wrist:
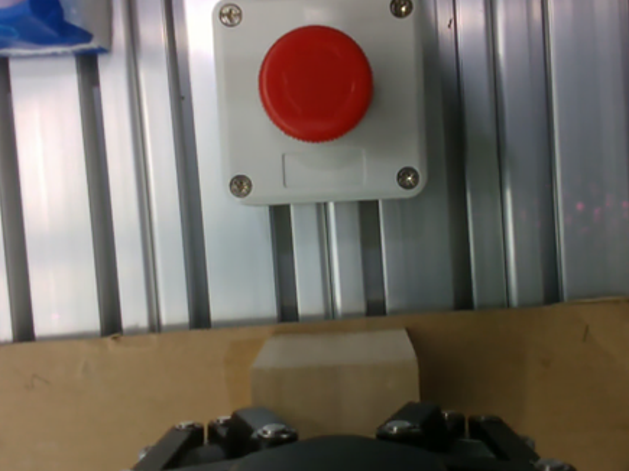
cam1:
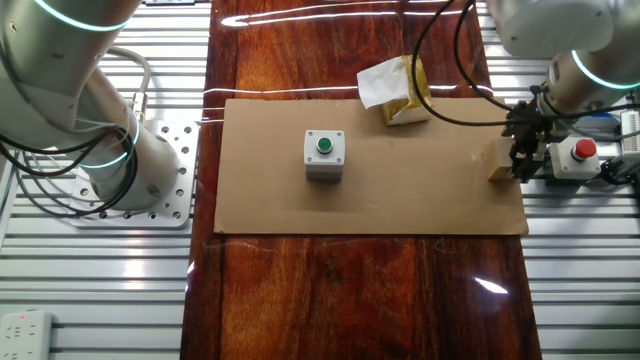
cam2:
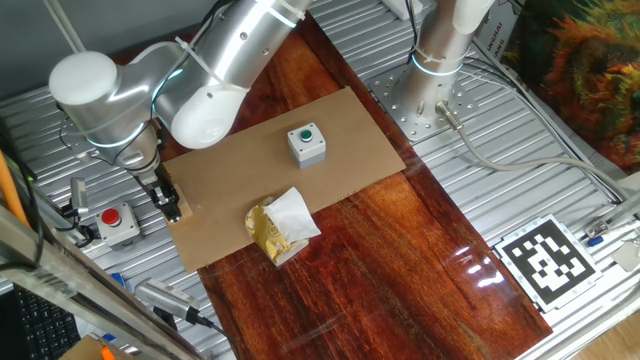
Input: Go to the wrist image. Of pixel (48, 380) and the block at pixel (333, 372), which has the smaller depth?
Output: block at pixel (333, 372)
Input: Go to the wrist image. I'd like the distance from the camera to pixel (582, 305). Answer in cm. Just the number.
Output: 28.0
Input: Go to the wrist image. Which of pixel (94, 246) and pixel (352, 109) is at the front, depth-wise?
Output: pixel (352, 109)
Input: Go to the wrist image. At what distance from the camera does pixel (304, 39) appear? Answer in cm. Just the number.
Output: 19.0
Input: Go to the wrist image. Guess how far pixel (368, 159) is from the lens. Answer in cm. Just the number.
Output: 21.9
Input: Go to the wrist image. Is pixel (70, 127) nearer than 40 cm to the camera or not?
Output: yes
